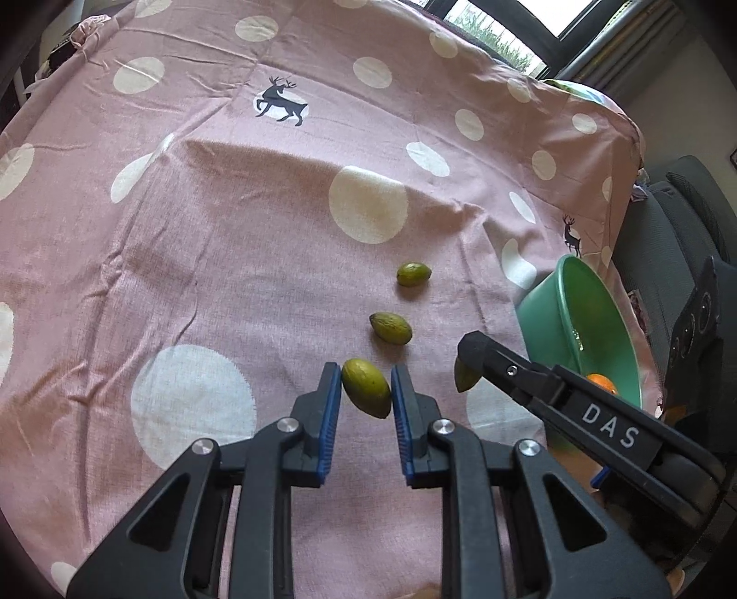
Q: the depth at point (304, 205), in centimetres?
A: 19.1 centimetres
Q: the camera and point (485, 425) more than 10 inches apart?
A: no
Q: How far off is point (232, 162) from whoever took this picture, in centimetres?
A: 16.7 centimetres
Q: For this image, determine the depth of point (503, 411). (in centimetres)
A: 17.1 centimetres
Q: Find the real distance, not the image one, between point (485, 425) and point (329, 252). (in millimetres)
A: 161 millimetres
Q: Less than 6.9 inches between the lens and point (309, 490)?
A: yes
